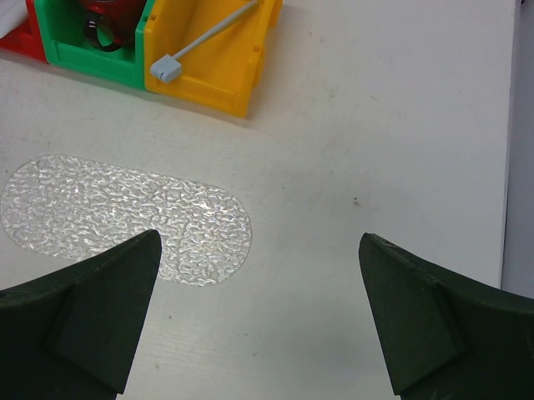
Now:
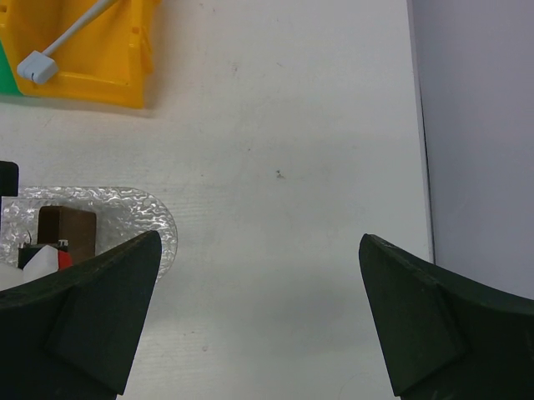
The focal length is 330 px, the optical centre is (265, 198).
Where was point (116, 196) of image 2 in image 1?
[203, 192]
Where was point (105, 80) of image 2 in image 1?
[219, 88]
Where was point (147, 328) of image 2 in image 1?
[206, 321]
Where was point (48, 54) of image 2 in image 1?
[176, 58]
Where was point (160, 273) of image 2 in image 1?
[228, 272]
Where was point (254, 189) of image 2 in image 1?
[329, 211]
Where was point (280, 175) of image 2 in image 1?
[357, 202]
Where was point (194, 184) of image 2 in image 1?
[275, 195]
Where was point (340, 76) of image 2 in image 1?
[432, 119]
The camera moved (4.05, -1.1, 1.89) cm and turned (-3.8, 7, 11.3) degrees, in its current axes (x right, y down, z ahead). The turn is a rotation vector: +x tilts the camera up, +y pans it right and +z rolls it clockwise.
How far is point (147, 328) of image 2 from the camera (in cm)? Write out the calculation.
Match in image 1: (206, 321)
Lens distortion: small
Corrected for the turn = (206, 321) rotated by (3.8, -7, -11.3) degrees = (189, 313)
Disparity in x = 189 − 147 = 42 px
Pixels from centre = 189 − 265 = -76 px
Depth = (focal length × move right − pixels from centre × move ahead) / disparity = (330 × 4.05 − (-76) × 1.89) / 42 = (1336.5 − (-143.64)) / 42 = 1480.14 / 42 = 35.2 cm
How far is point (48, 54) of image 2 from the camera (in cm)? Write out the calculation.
Match in image 1: (176, 58)
Lens distortion: small
Corrected for the turn = (176, 58) rotated by (3.8, -7, -11.3) degrees = (97, 50)
Disparity in x = 97 − 48 = 49 px
Pixels from centre = 97 − 265 = -168 px
Depth = (focal length × move right − pixels from centre × move ahead) / disparity = (330 × 4.05 − (-168) × 1.89) / 49 = (1336.5 − (-317.52)) / 49 = 1654.02 / 49 = 33.8 cm
